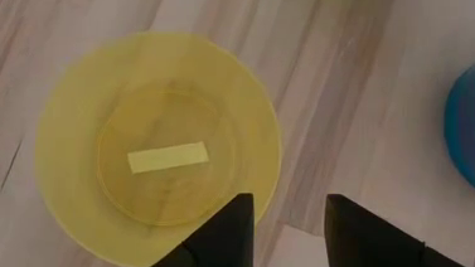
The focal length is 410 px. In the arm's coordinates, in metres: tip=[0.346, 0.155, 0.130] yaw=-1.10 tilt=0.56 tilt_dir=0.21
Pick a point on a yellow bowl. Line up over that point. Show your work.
Yellow bowl: pixel (158, 137)
Spot straight below the gripper: (242, 221)
Gap right in the picture ≈ -0.050 m
Gap up in the picture ≈ 0.048 m
Picture right, in the arm's axes = (cos(yaw), sin(yaw)) = (cos(-1.10), sin(-1.10)) = (0.454, -0.891)
Picture up, in the arm's axes = (-sin(yaw), cos(yaw)) = (0.891, 0.454)
Move = gap right · picture right + gap up · picture up = -0.050 · (0.454, -0.891) + 0.048 · (0.891, 0.454) = (0.020, 0.066) m
New position = tip + move = (0.346, 0.155) + (0.020, 0.066) = (0.366, 0.221) m
Distance to move = √(0.020² + 0.066²) = 0.069 m
Lined up before the move (within 0.02 m)? 0.069 ≥ 0.02, so no
